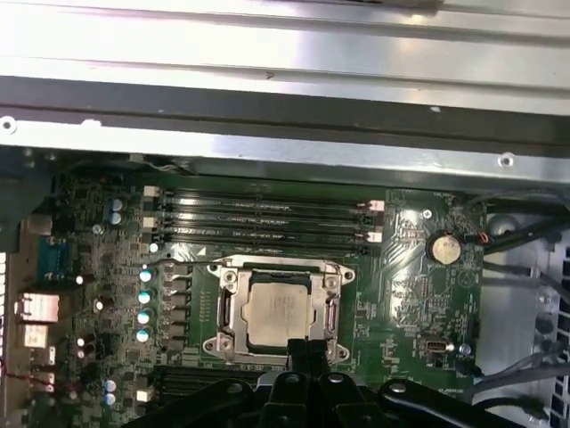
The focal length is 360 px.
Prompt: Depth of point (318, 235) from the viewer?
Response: about 24.5 cm

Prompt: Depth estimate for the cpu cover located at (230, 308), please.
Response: about 24.0 cm

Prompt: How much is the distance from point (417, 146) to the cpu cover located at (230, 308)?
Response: about 17.9 cm

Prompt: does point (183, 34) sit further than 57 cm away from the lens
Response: nope

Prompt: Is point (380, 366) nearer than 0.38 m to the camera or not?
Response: yep

